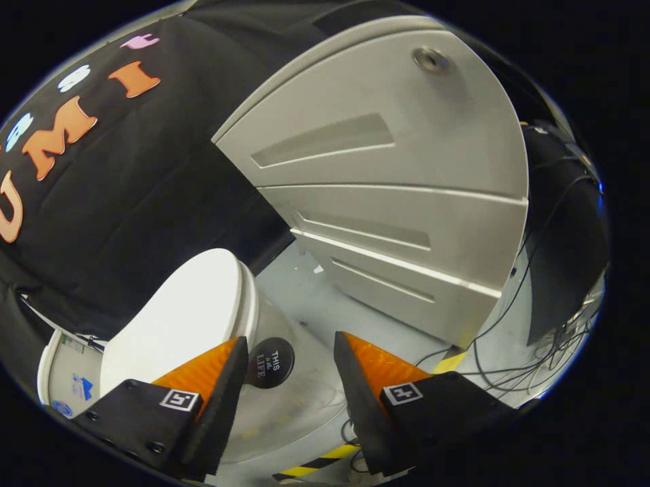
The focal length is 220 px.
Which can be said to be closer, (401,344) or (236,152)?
(236,152)

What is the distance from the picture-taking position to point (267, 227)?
47.19 inches

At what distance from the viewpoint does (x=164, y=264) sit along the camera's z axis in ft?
2.809

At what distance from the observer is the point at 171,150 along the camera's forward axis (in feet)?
2.320

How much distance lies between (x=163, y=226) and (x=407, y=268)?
3.233 ft

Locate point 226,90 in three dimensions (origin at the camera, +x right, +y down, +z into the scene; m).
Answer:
(-0.423, -0.861, 0.740)

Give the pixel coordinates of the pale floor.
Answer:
(316, 298)

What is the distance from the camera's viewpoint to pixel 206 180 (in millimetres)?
872

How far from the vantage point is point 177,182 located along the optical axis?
781 millimetres

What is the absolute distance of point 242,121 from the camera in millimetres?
236

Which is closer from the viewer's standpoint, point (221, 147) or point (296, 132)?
point (296, 132)

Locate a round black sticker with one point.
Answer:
(271, 362)

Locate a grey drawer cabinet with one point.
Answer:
[391, 203]

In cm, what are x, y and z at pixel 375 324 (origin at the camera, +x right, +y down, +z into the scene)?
(16.0, 27.4, 61.7)

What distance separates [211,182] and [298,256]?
59.2 centimetres

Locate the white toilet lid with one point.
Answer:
(180,318)

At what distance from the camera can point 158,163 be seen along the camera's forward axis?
2.249 ft

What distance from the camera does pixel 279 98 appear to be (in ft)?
0.558

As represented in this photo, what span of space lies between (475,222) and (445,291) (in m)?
0.152

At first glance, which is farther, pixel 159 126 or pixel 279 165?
pixel 159 126

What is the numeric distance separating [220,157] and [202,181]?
0.501 ft
